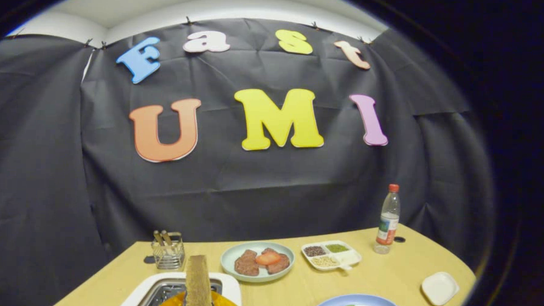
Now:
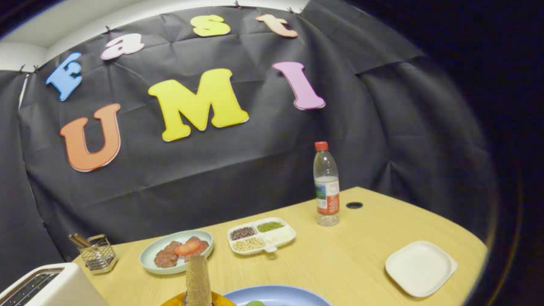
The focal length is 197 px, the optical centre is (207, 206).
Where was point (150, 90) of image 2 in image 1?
[236, 95]
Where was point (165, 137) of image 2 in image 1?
[244, 145]
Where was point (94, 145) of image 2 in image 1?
[167, 137]
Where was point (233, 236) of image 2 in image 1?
[307, 253]
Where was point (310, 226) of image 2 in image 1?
[368, 251]
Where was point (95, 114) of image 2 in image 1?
[173, 105]
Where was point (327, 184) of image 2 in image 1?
[391, 220]
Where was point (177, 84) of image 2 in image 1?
[263, 95]
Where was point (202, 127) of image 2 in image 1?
[281, 143]
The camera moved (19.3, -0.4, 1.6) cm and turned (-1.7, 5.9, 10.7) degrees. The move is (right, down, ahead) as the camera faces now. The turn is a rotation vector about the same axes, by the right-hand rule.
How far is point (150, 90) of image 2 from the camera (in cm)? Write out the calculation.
Match in image 1: (236, 95)
Lens distortion: too large to triangulate
Estimated depth ≈ 67.0 cm
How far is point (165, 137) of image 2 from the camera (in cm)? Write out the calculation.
Match in image 1: (244, 145)
Lens distortion: too large to triangulate
Estimated depth ≈ 73.2 cm
